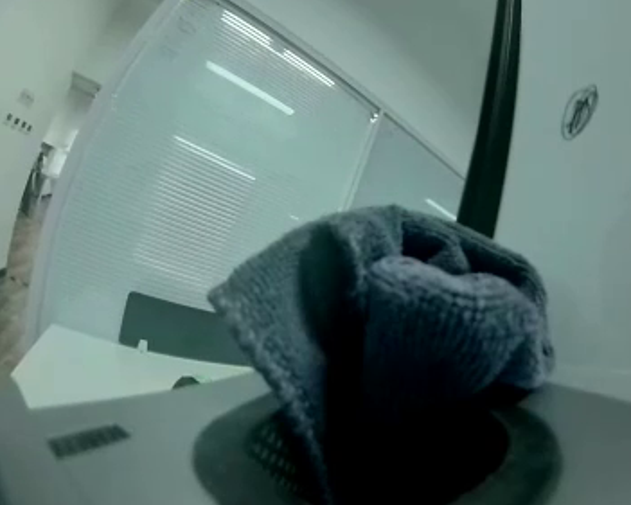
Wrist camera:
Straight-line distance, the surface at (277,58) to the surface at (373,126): sixty-eight centimetres.
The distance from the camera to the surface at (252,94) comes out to one hundred twenty-two centimetres.
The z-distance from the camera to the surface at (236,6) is one hundred seven centimetres.
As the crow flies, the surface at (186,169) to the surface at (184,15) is seventy-five centimetres.
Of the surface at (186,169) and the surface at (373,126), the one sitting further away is the surface at (373,126).
